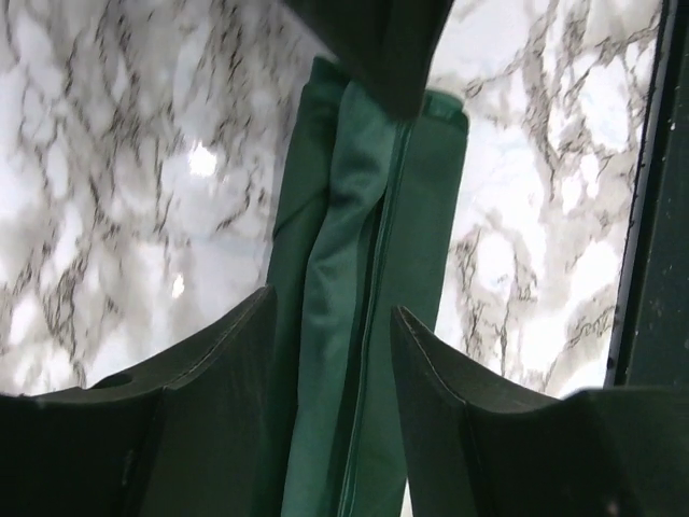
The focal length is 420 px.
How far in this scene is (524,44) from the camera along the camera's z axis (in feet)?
0.795

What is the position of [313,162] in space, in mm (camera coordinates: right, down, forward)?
(-15, -47, 193)

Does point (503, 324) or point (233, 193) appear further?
point (503, 324)

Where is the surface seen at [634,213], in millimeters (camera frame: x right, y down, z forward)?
(185, -32, 268)

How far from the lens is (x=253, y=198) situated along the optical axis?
0.206m

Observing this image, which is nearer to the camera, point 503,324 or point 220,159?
point 220,159

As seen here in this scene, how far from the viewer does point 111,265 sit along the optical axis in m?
0.191

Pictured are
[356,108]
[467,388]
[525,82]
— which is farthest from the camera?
[525,82]

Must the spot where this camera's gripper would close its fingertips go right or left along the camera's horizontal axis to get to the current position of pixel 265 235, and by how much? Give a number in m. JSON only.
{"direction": "left", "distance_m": 0.034}

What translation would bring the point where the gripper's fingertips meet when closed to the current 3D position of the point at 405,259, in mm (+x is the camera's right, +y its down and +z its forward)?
(34, -21, 54)

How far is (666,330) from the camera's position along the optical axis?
27.8 cm

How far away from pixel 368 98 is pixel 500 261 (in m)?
0.124

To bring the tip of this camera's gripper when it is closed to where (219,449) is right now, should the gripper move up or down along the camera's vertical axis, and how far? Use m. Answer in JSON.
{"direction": "down", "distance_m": 0.018}

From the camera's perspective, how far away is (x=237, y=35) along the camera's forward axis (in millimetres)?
201

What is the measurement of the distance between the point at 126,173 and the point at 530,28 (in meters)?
0.234

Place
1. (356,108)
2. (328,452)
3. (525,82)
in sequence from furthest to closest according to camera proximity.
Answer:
(525,82) > (328,452) > (356,108)

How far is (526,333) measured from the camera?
0.249 meters

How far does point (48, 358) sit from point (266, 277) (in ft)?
0.334

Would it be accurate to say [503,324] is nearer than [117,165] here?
No

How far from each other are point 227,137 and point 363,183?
7.1cm

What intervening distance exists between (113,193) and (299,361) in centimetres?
11.5

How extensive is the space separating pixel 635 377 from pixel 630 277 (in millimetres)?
66

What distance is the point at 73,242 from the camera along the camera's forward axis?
186 mm

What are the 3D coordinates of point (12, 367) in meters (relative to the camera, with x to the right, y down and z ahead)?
(-0.146, 0.045, 0.182)

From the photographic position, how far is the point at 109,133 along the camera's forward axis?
189 mm

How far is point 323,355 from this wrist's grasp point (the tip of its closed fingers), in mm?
53

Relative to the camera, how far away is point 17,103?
17.9cm
